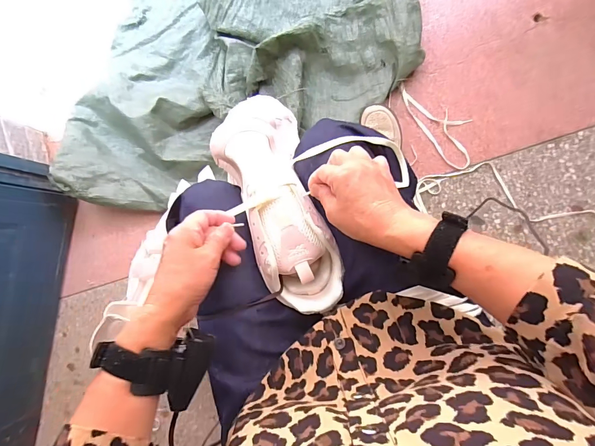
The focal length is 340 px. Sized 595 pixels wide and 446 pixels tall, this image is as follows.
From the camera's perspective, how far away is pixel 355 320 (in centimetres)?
36.8

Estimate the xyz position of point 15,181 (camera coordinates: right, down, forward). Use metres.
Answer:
(-0.716, -0.106, 0.850)

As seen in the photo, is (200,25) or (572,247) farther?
(200,25)

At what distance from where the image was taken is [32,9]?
4.946 feet

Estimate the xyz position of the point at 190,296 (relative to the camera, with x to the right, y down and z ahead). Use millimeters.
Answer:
(-96, 65, 304)

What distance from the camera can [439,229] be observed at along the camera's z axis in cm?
28.4

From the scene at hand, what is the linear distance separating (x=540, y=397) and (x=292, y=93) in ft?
2.512

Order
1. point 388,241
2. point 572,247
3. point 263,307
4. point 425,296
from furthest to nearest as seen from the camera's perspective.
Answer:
1. point 572,247
2. point 263,307
3. point 425,296
4. point 388,241

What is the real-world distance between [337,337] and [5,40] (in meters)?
1.922

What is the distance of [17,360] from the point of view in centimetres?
84.8

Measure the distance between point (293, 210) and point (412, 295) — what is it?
157 millimetres

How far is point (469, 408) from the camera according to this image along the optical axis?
0.693 ft

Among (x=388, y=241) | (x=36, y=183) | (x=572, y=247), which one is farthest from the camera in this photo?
(x=36, y=183)

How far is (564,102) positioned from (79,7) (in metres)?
2.025

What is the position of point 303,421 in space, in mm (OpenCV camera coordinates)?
(4, 152, 264)

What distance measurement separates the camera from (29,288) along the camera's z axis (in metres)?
0.860

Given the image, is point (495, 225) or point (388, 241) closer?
point (388, 241)

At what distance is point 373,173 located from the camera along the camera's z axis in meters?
0.341

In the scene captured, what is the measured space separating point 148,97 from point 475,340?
2.970 feet

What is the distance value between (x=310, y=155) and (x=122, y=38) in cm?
88.4

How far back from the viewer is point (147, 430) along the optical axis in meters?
0.275

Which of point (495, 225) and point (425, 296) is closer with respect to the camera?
point (425, 296)

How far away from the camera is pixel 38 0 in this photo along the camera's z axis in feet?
5.003
